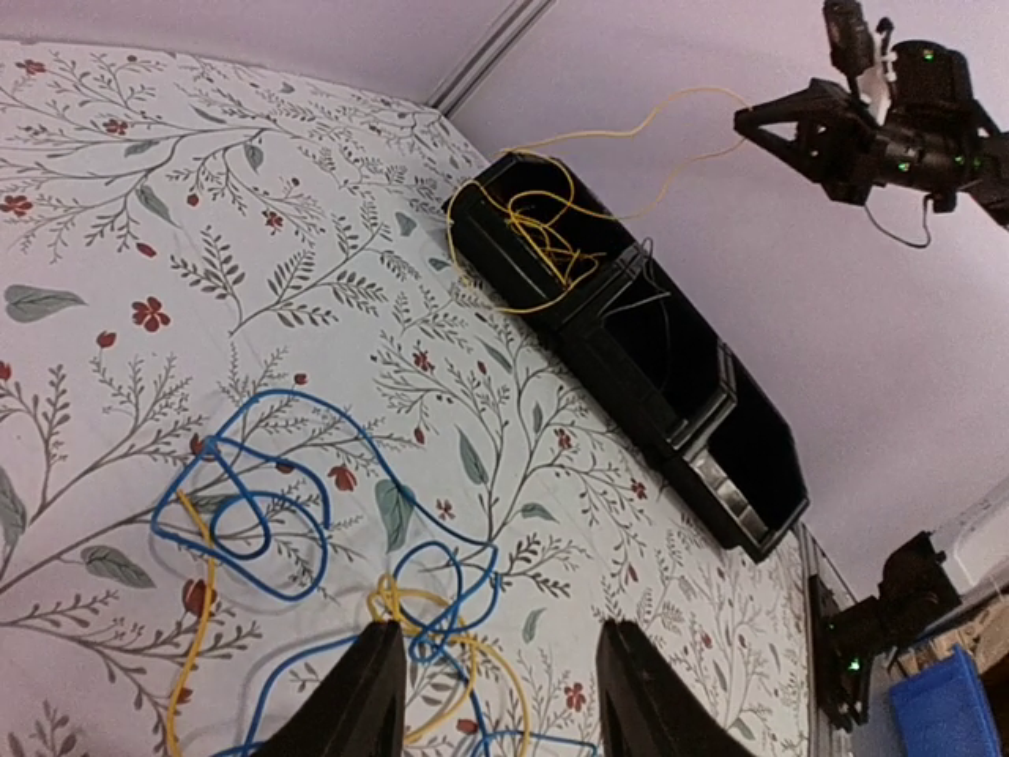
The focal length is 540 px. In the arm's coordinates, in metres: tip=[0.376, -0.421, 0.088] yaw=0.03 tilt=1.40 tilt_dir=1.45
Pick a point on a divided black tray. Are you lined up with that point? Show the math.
Divided black tray: at (667, 343)
Where the gripper would land if it went straight down: (315, 711)
Gap right in the image ≈ 0.242 m
Gap up in the image ≈ 0.363 m
Image right, in the arm's axes = (cos(yaw), sin(yaw)) = (cos(0.03), sin(0.03)) = (1.000, 0.030)
Image up, in the arm's axes = (-sin(yaw), cos(yaw)) = (-0.030, 1.000)
Move = gap right × image right + gap up × image up = 0.242 × (1.000, 0.030) + 0.363 × (-0.030, 1.000) = (0.231, 0.370) m
New position = tip + move = (0.376, -0.421) + (0.231, 0.370) = (0.607, -0.051) m
Distance to move = √(0.231² + 0.370²) = 0.436 m
Lined up (within 0.02 m)? 0.436 ≥ 0.02, so no
